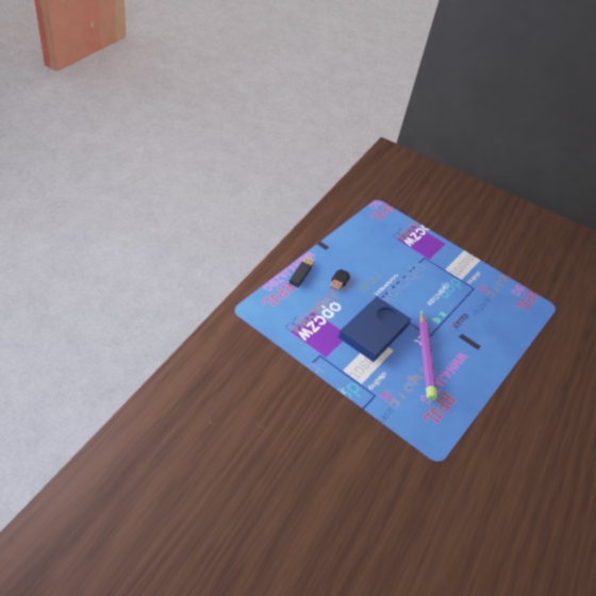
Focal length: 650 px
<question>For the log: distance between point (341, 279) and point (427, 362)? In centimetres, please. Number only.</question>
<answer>15</answer>
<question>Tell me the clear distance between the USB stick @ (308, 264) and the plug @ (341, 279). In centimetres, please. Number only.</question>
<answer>3</answer>
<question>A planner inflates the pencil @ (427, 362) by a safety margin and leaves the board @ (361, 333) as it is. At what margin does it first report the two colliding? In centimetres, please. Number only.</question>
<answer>1</answer>
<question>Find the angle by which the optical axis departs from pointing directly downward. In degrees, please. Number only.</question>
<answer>43</answer>
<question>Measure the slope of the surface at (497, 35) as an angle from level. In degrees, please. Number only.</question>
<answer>90</answer>
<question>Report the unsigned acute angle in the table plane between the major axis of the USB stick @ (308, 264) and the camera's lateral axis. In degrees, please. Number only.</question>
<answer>65</answer>
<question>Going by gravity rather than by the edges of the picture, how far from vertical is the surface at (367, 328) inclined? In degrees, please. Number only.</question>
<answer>90</answer>
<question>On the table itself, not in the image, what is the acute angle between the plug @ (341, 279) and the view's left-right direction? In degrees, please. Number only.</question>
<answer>64</answer>
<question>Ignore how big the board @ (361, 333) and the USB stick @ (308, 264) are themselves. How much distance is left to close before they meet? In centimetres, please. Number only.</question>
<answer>8</answer>
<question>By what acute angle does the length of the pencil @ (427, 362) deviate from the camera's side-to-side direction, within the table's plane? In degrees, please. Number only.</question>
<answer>88</answer>
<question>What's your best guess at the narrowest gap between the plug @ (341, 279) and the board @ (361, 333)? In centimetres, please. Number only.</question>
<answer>4</answer>
